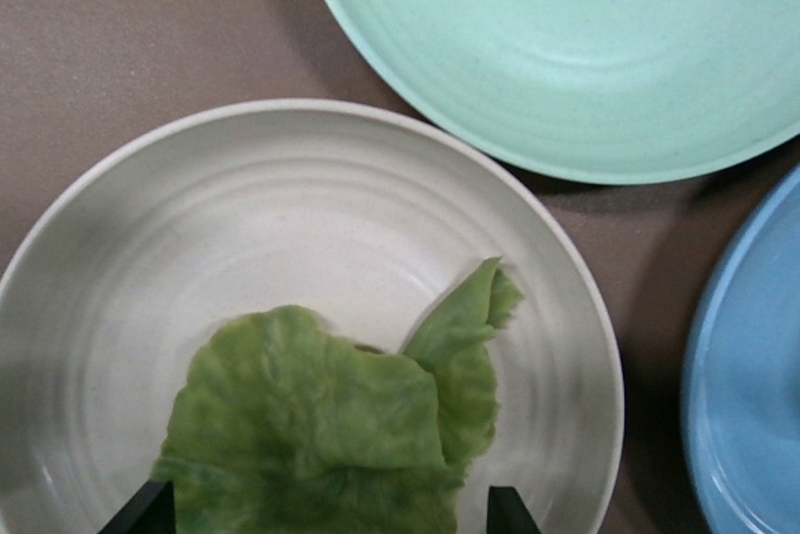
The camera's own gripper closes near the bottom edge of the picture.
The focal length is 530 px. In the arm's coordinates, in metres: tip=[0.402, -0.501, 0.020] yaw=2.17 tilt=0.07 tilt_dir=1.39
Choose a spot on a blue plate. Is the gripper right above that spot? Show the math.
Blue plate: at (743, 353)
Where the gripper would land: (332, 489)
Error right in the image: about 0.146 m
Error up in the image: about 0.042 m
Image right, in the arm's axes = (cos(yaw), sin(yaw)) = (cos(2.17), sin(2.17)) = (-0.564, 0.826)
Image up, in the arm's axes = (-sin(yaw), cos(yaw)) = (-0.826, -0.564)
Move = error right * image right + error up * image up = 0.146 * (-0.564, 0.826) + 0.042 * (-0.826, -0.564) = (-0.117, 0.097) m
Goal = tip + move = (0.402, -0.501) + (-0.117, 0.097) = (0.285, -0.404) m
Length of the move = sqrt((-0.117)^2 + 0.097^2) = 0.152 m
Lined up (within 0.02 m)? 0.152 >= 0.02, so no
